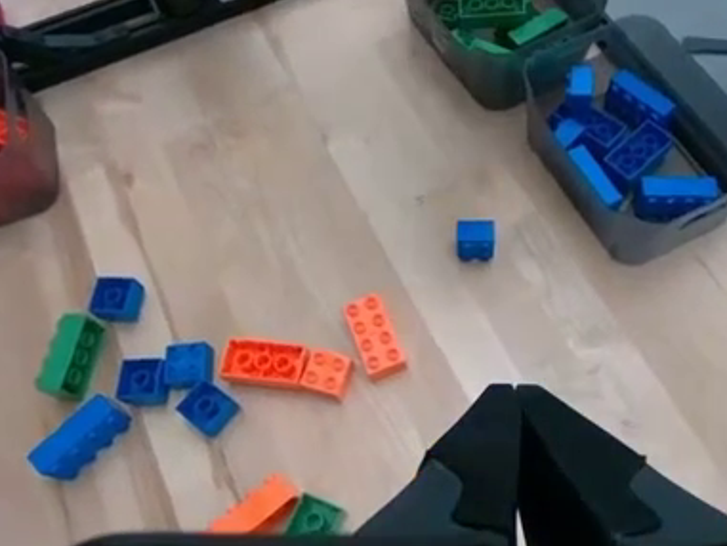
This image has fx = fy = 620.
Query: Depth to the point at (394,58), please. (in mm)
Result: 659
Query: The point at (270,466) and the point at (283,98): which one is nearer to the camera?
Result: point at (270,466)
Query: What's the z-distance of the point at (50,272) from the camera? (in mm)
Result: 598
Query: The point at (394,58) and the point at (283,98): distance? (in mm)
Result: 122
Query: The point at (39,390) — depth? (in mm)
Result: 545
